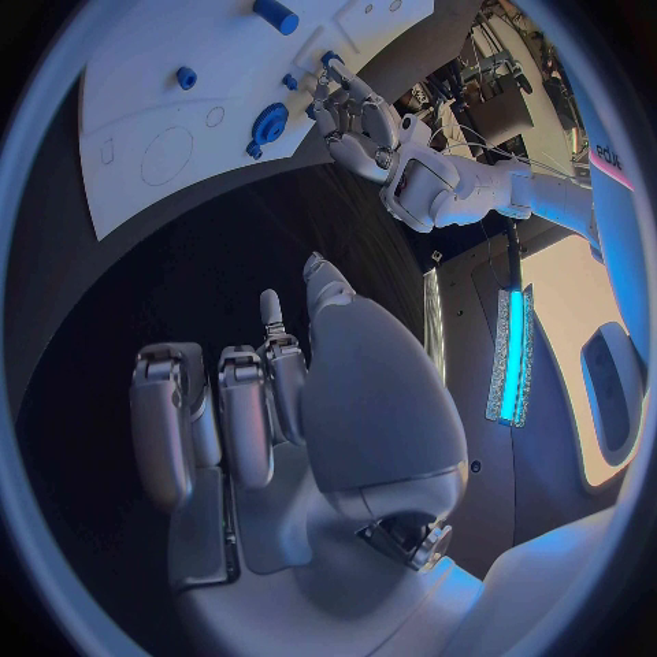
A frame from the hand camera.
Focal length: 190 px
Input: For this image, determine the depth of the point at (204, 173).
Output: 7.7 inches.
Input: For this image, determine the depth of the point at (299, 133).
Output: 11.7 inches.
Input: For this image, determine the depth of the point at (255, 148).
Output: 8.8 inches.
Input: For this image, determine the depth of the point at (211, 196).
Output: 10.5 inches.
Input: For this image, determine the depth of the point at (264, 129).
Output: 7.8 inches.
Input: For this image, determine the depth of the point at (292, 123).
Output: 9.9 inches.
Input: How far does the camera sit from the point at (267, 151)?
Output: 10.9 inches.
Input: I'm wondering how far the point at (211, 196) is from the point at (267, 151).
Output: 4.9 inches.
